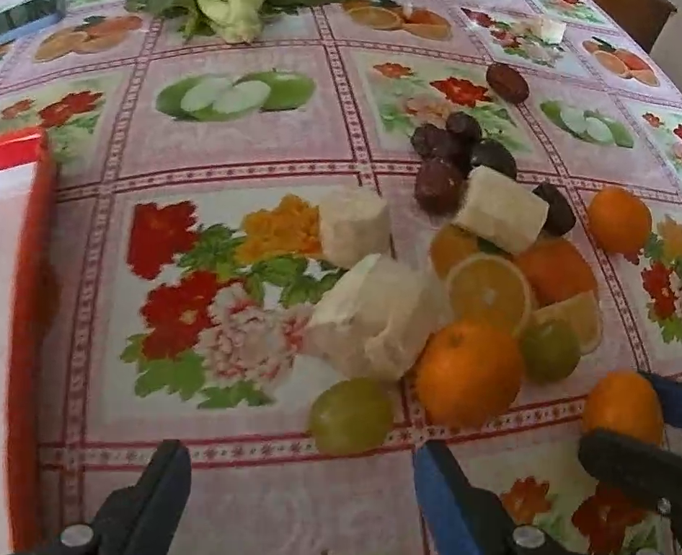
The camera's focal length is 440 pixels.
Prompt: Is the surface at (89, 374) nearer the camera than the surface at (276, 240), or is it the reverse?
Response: The surface at (89, 374).

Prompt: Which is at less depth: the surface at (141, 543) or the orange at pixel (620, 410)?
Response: The surface at (141, 543).

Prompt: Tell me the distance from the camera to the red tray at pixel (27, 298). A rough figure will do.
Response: ~124 mm.

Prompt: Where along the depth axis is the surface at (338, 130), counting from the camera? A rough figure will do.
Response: ~217 mm.

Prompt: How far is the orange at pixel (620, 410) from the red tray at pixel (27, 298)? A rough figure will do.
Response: ~206 mm.

